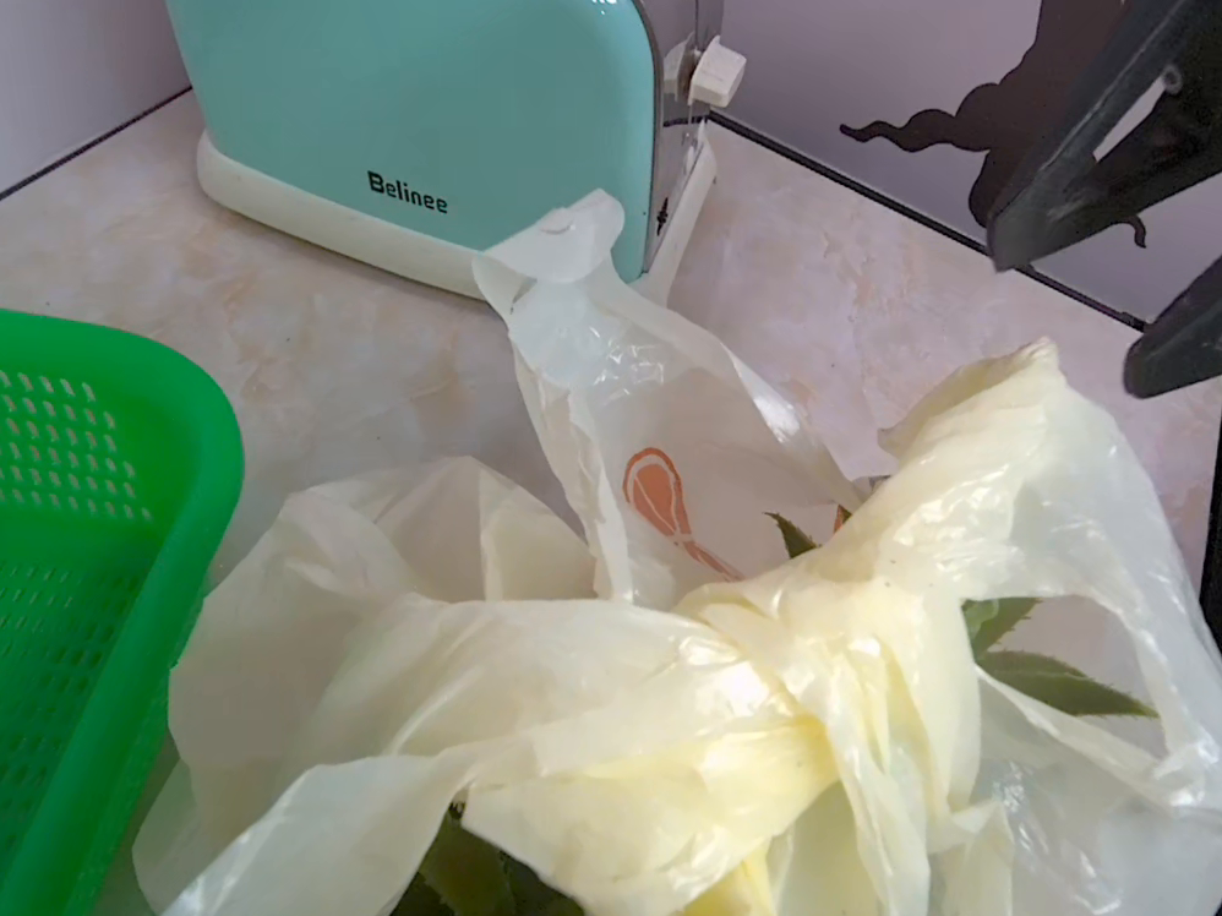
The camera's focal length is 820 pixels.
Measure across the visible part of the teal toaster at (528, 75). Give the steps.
Actual span ~ 28.3 cm
Edges: (190, 75), (740, 75)
Span in pixels = 740 - 190 = 550 px
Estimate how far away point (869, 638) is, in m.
0.112
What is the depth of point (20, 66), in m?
0.473
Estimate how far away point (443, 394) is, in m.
0.450
